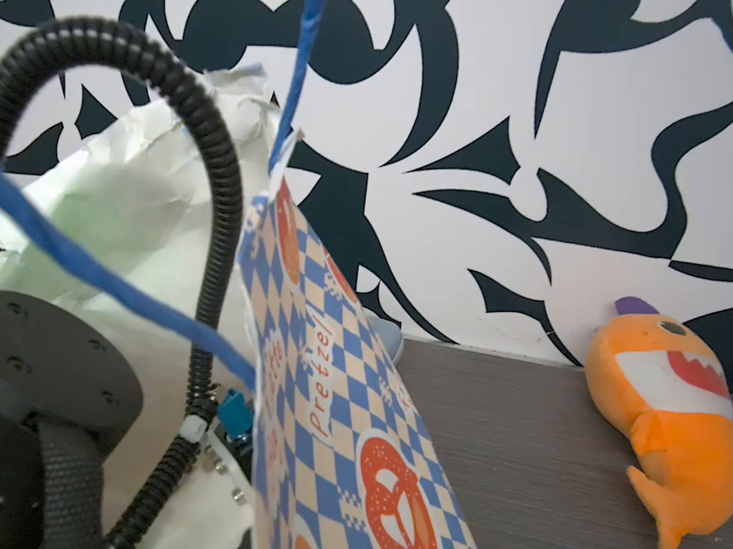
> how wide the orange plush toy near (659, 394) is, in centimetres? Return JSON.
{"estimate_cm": 9}
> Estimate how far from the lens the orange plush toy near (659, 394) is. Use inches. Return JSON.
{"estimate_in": 16}
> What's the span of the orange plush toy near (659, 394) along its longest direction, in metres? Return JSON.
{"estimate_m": 0.24}
